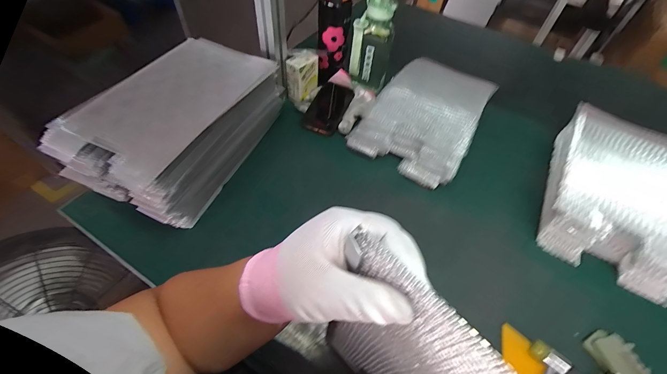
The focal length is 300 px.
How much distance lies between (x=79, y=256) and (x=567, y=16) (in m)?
2.674

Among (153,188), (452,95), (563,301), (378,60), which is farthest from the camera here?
(378,60)

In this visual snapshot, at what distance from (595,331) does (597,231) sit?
0.507 ft

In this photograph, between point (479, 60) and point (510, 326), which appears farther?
point (479, 60)

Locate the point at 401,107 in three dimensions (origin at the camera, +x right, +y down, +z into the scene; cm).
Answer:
(14.1, -16.6, 62.7)

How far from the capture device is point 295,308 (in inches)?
7.22

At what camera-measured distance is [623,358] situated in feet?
1.404

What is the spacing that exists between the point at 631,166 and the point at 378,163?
1.555 ft

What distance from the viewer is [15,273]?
0.628 meters

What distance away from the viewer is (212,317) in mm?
253

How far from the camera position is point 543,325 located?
1.530 ft

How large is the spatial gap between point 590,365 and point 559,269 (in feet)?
0.507

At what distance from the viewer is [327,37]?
686 mm

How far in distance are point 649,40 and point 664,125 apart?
53.40 inches

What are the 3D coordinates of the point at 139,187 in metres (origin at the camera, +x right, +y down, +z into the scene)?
(-0.263, 0.001, 0.408)

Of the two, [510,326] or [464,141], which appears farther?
[464,141]

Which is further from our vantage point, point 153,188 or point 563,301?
point 563,301

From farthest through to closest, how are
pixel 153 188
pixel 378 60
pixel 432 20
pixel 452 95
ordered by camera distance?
pixel 432 20 → pixel 378 60 → pixel 452 95 → pixel 153 188

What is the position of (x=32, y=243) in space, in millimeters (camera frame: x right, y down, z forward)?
(-660, 125, 660)

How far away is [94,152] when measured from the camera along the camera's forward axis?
0.480m

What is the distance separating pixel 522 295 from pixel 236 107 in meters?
0.577

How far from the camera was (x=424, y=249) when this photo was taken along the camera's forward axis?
1.679 feet

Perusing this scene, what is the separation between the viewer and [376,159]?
634 millimetres
